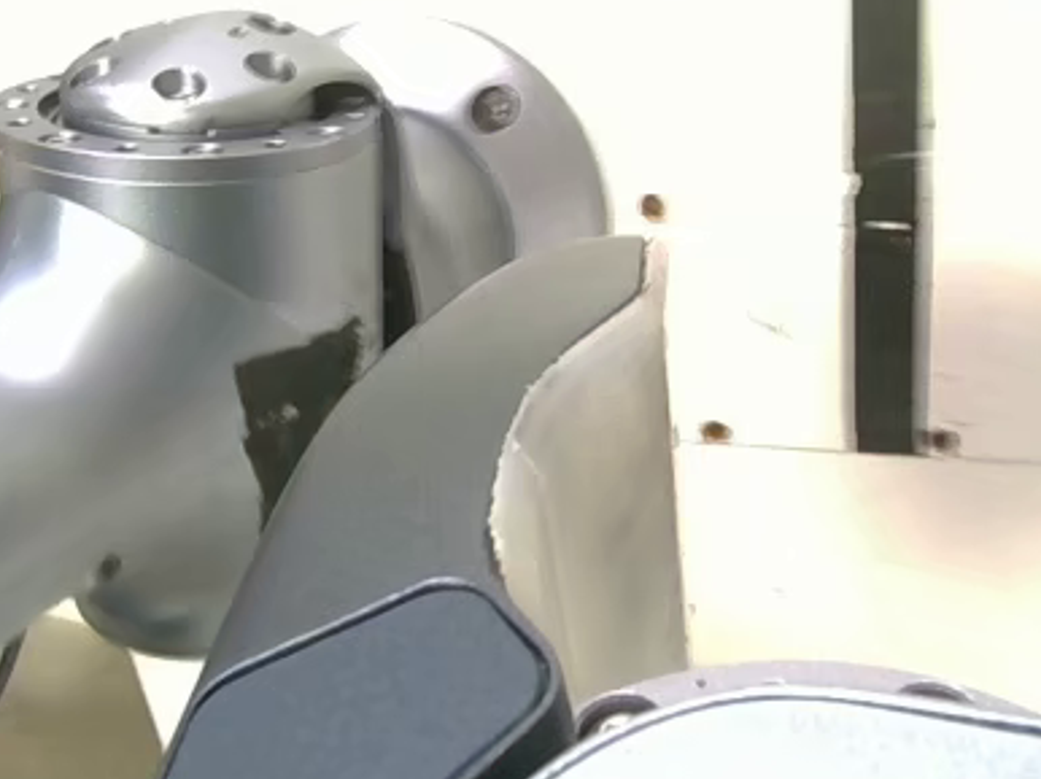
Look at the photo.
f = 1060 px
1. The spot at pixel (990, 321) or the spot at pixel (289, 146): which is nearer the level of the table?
The spot at pixel (990, 321)
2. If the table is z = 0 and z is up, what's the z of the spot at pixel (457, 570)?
About 8.4 in
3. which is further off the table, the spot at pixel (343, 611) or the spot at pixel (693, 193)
The spot at pixel (343, 611)
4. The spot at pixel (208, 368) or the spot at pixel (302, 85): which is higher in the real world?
The spot at pixel (208, 368)
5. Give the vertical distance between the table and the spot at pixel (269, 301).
About 4.4 in
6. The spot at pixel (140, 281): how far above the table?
About 4.9 in
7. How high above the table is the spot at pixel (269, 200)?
About 4.4 in
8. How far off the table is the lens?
About 10.6 in
